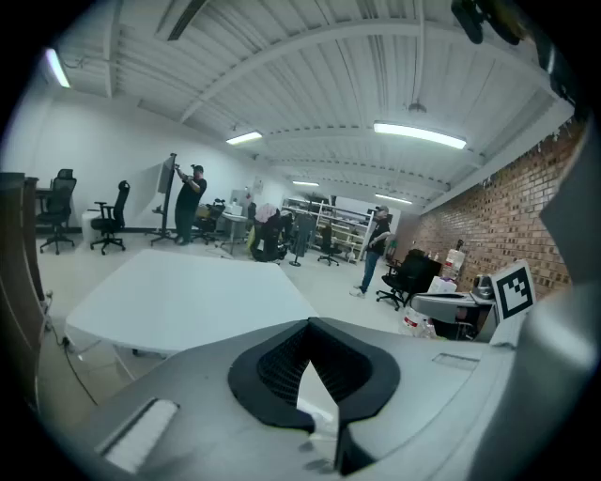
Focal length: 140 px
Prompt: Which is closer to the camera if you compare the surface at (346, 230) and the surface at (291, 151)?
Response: the surface at (291, 151)

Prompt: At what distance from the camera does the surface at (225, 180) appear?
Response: roughly 3.49 metres

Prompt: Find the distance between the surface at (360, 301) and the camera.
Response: roughly 2.16 metres

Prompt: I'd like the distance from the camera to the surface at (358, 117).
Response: roughly 1.66 metres

